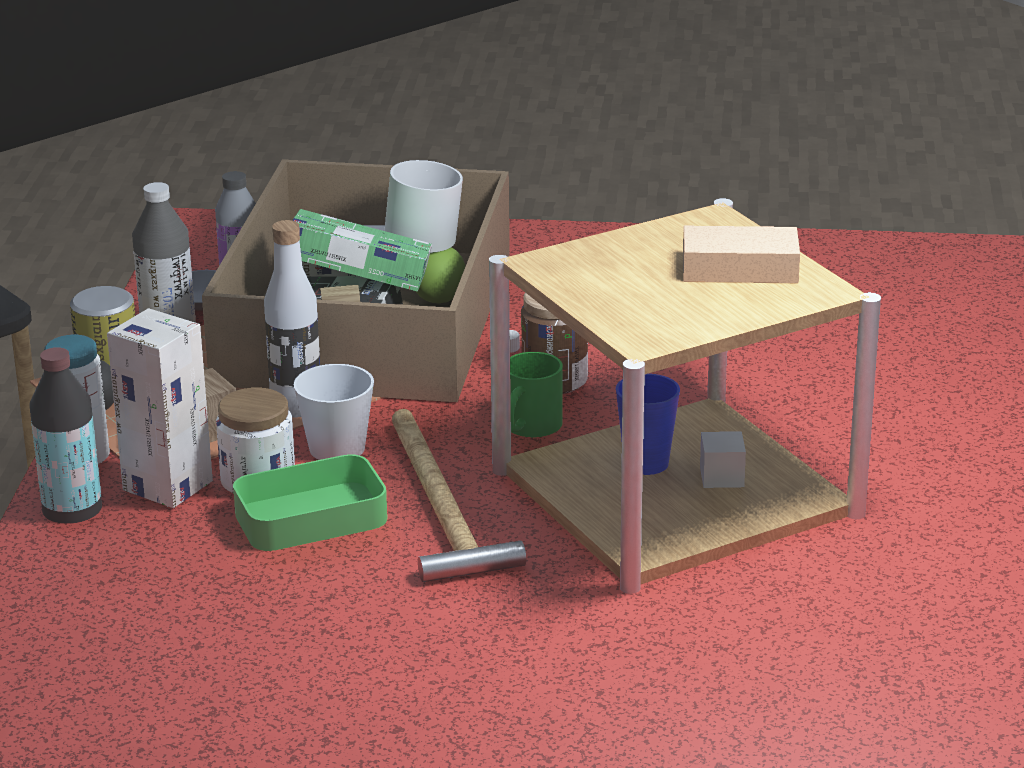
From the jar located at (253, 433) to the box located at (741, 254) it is 0.56 m.
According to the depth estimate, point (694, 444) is 2.72 m from the camera.
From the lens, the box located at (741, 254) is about 2.50 m away.
